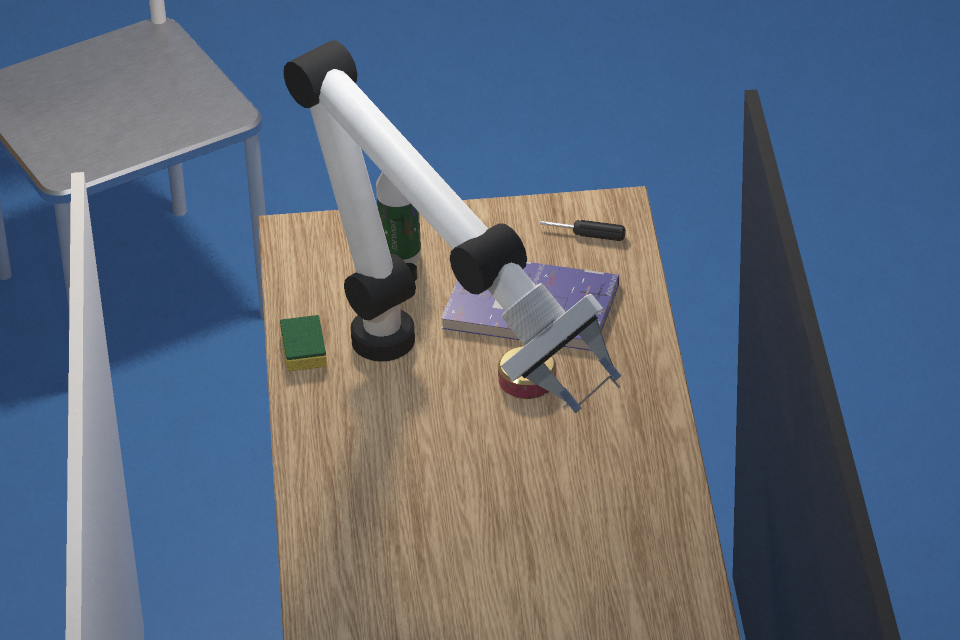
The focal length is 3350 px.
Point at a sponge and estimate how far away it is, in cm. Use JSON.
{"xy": [303, 343], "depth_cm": 492.2}
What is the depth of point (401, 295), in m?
4.88
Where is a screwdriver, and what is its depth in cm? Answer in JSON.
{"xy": [593, 229], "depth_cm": 512.5}
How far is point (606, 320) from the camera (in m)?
4.99
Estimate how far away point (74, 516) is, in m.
4.54
